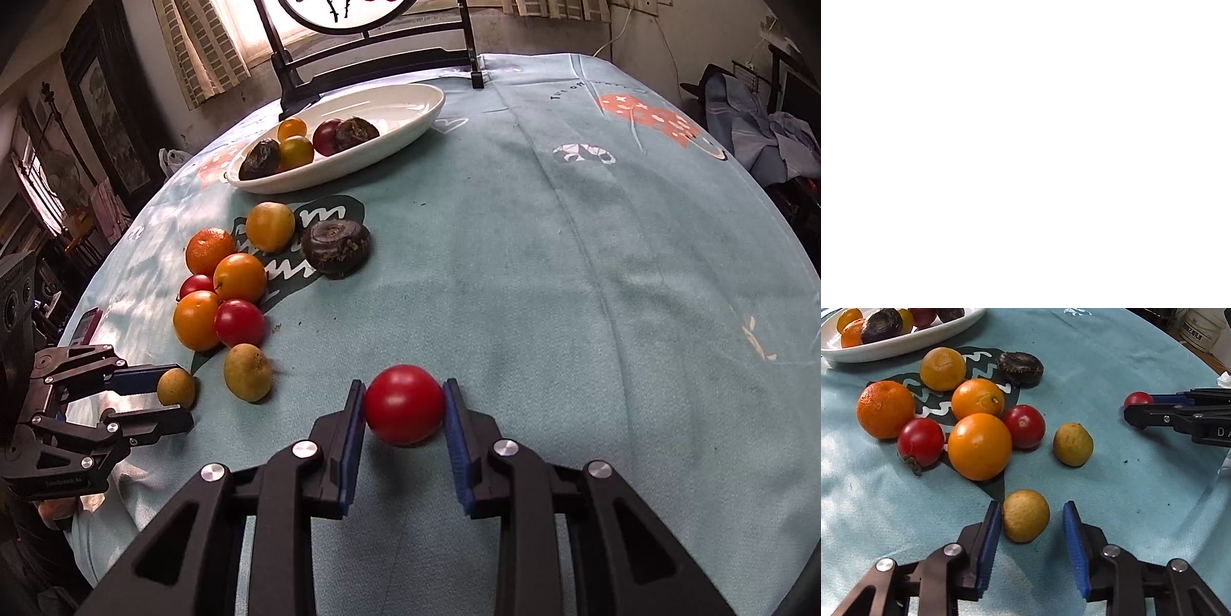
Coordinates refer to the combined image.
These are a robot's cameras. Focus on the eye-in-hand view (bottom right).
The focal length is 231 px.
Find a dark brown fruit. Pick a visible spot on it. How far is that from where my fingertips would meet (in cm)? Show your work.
Where the fingertips would meet: at (1030, 508), depth ≈ 13.1 cm
Dark brown fruit: at (1020, 368), depth ≈ 18.7 cm
Forward = object depth - fingertip depth = 18.7 - 13.1 = 5.6 cm
Right of the fingertips ≈ -0.9 cm
Down from the fingertips ≈ -10.3 cm
Distance = √(forward² + right² + down²) = √(5.6² + (-0.9)² + (-10.3)²) = 11.8 cm
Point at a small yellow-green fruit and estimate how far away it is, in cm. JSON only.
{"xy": [1026, 515], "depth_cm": 10.9}
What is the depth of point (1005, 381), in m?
0.204
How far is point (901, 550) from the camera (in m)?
0.103
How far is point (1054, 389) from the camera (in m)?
0.205
